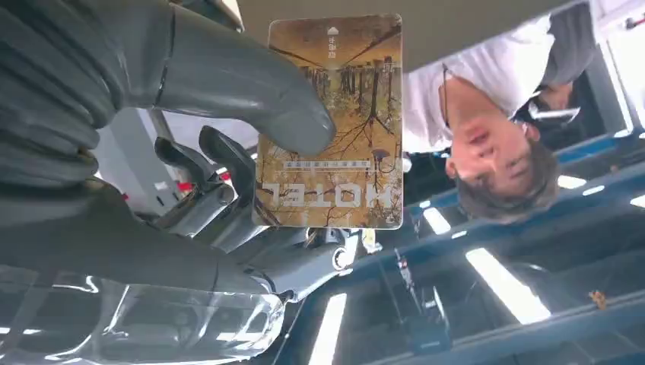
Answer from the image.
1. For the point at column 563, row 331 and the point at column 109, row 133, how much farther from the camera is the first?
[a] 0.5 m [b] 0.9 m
[b]
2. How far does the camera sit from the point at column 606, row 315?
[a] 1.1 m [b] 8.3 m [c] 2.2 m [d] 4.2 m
[c]
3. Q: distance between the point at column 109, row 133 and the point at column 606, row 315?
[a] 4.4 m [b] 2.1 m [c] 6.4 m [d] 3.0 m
[d]
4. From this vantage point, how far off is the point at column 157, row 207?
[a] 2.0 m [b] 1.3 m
[b]
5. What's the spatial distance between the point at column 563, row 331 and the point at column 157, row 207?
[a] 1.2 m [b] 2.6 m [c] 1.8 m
[b]
